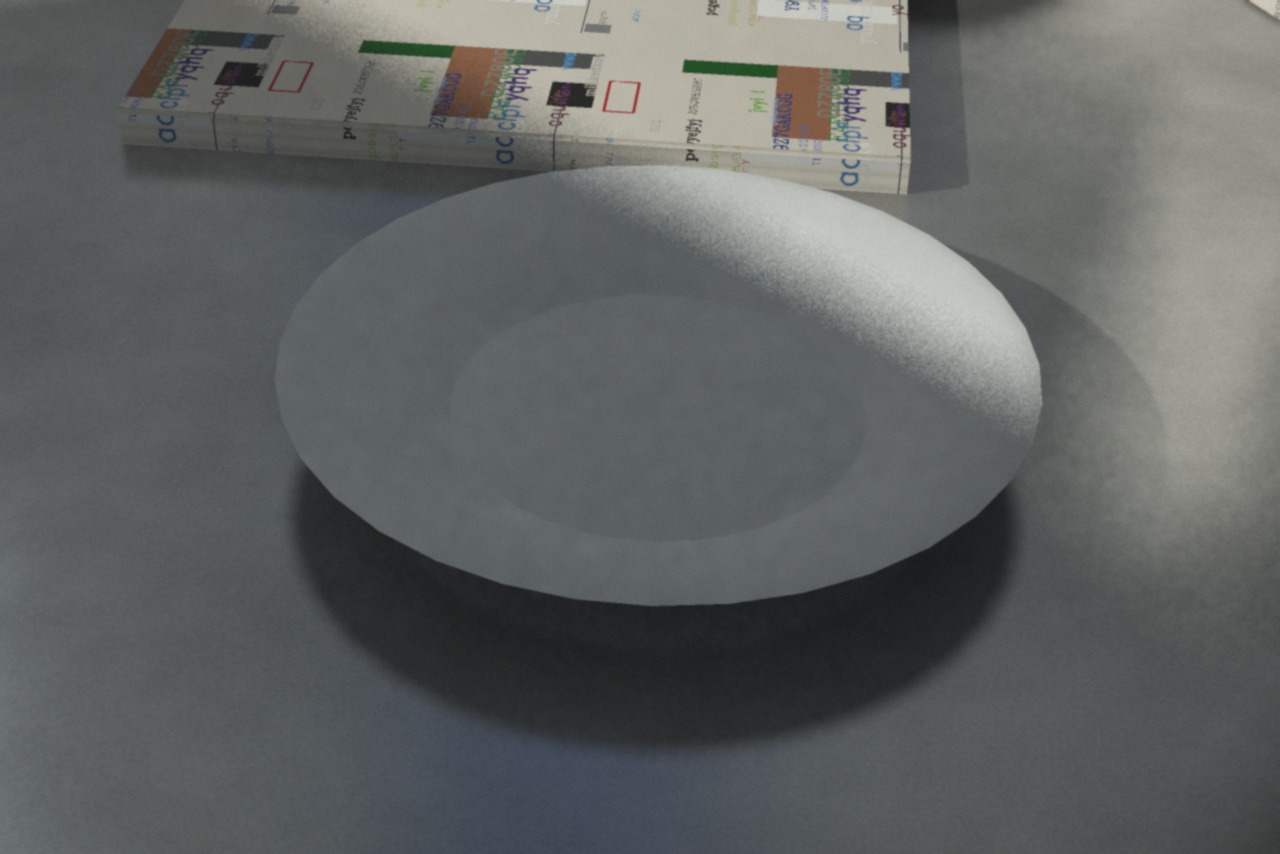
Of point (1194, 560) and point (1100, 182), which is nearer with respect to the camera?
point (1194, 560)

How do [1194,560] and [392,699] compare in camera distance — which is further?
[1194,560]

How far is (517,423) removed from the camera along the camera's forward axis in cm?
40.8

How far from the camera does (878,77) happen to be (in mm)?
517

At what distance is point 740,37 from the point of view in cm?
53.3

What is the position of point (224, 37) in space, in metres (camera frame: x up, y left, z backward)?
(0.098, 0.105, -0.528)

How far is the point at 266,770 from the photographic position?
338 millimetres

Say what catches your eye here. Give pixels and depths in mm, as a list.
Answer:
- plate (658, 385): 419 mm

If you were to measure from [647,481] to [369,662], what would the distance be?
2.62 inches

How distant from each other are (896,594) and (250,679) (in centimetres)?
11.5

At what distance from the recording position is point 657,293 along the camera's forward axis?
1.464ft

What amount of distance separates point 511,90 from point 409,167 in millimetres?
33

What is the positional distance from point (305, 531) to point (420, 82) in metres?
0.161

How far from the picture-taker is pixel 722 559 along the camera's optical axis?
365 mm

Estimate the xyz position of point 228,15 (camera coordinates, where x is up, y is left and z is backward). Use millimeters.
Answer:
(106, 106, -538)

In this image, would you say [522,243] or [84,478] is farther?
[522,243]

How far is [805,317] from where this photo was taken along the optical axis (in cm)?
43.7

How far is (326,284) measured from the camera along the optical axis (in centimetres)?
42.3
